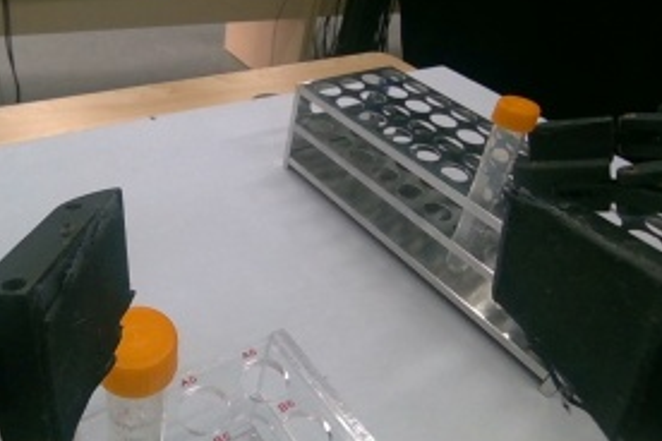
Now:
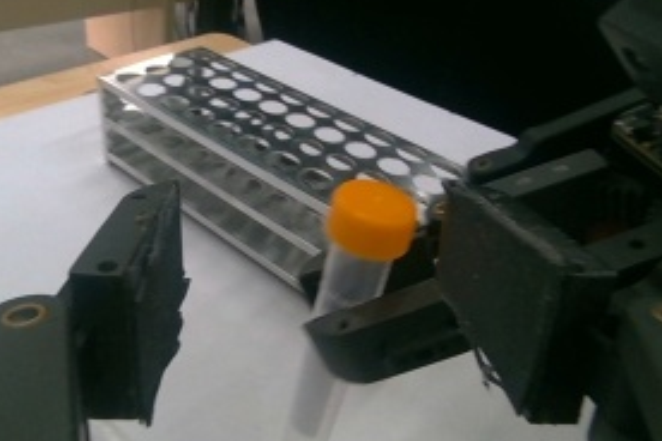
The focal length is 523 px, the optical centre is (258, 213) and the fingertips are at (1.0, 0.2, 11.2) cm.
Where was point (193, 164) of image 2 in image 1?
[380, 179]
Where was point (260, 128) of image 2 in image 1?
[458, 155]
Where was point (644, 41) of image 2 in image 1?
out of view
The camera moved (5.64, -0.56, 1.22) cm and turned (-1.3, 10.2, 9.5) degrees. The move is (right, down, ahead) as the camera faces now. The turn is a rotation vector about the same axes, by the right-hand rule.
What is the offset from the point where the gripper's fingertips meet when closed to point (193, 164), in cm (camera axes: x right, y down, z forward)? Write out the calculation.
In image 1: (380, 179)
Lens distortion: small
Without the rotation = (380, 179) rotated by (1.3, -10.2, -9.5) degrees = (277, 156)
Parallax in x = 277 - 193 = 84 px
Pixels from centre = 277 - 258 = 19 px
Depth = (focal length × move right - pixels from centre × move ahead) / parallax = (523 × 5.64 - 19 × 1.22) / 84 = (2949.72 - 23.18) / 84 = 2926.54 / 84 = 34.8 cm
Right of the camera = (x - centre x) × depth / focal length = (193 - 258) × 34.8 / 523 = -4.3 cm
Down from the camera = (y - centre y) × depth / focal length = (164 - 213) × 34.8 / 523 = -3.3 cm
From the fingertips = (right, down, depth) - fingertips = (-4.3, -3.3, 34.8) - (1.0, 0.2, 11.2) = (-5.3, -3.5, 23.6) cm
Between the fingers? no
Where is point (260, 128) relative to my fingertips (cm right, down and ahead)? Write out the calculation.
In image 1: (458, 155)
Lens distortion: small
Without the rotation = (458, 155) rotated by (1.3, -10.2, -9.5) degrees = (345, 123)
Parallax in x = 345 - 260 = 85 px
Pixels from centre = 345 - 258 = 87 px
Depth = (focal length × move right - pixels from centre × move ahead) / parallax = (523 × 5.64 - 87 × 1.22) / 85 = (2949.72 - 106.14) / 85 = 2843.58 / 85 = 33.5 cm
Right of the camera = (x - centre x) × depth / focal length = (260 - 258) × 33.5 / 523 = 0.1 cm
Down from the camera = (y - centre y) × depth / focal length = (128 - 213) × 33.5 / 523 = -5.4 cm
From the fingertips = (right, down, depth) - fingertips = (0.1, -5.4, 33.5) - (1.0, 0.2, 11.2) = (-0.9, -5.6, 22.3) cm
Between the fingers? no
